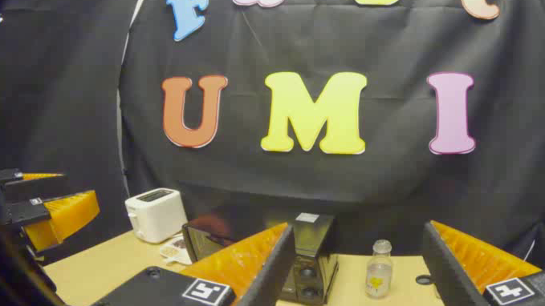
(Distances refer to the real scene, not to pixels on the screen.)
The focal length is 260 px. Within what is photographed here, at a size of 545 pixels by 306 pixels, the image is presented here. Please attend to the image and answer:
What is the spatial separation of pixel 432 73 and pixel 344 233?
2.267 feet

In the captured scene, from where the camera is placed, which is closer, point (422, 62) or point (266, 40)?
point (422, 62)

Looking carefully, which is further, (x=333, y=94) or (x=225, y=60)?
(x=225, y=60)

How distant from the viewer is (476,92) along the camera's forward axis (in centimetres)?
60.5

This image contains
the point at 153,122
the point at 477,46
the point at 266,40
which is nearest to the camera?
the point at 477,46

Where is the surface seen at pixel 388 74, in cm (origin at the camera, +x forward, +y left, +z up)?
(72.9, -36.5, 29.1)

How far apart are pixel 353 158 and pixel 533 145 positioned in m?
0.659

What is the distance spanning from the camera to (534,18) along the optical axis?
44.7 centimetres

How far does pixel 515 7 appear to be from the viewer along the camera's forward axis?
0.472 metres

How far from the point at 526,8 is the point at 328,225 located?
1150 millimetres

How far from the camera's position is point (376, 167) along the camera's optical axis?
772 mm

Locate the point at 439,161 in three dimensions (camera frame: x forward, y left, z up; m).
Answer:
(0.687, -0.519, -0.041)

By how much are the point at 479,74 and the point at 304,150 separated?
66.8 cm

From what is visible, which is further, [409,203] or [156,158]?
[156,158]

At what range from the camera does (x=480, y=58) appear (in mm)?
581

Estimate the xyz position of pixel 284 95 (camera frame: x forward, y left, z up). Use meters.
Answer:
(0.874, -0.037, 0.224)

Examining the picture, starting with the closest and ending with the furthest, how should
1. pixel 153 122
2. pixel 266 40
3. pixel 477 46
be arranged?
1. pixel 477 46
2. pixel 266 40
3. pixel 153 122

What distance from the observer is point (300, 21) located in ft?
2.685

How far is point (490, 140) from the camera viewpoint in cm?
60.9

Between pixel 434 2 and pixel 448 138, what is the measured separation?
0.571 metres

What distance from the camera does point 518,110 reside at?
1.804 ft

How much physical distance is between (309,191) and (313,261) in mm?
437

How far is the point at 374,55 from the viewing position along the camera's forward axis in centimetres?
74.3
